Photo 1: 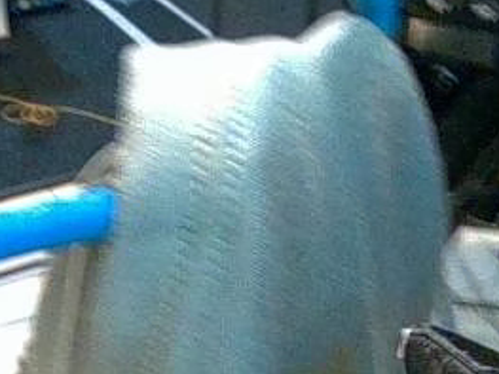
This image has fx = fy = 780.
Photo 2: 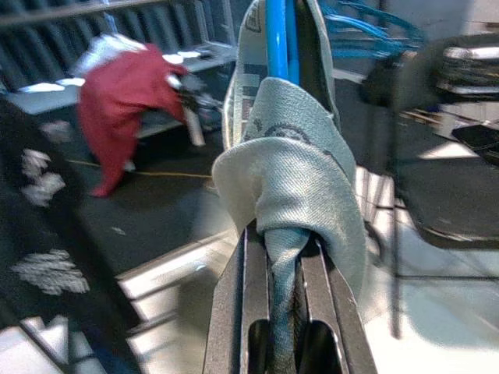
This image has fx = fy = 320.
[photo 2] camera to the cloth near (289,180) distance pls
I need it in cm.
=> 8.5
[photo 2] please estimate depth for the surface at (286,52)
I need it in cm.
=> 11.9
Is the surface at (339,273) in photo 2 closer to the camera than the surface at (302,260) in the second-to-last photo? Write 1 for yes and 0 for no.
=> 1
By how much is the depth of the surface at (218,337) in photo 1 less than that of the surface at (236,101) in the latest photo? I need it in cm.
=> 4.6
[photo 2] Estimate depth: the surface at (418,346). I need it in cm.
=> 84.8
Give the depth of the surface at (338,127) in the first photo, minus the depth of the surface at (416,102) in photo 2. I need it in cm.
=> -68.0
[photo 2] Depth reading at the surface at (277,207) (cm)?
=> 8.4
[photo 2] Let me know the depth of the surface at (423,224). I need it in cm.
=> 75.4
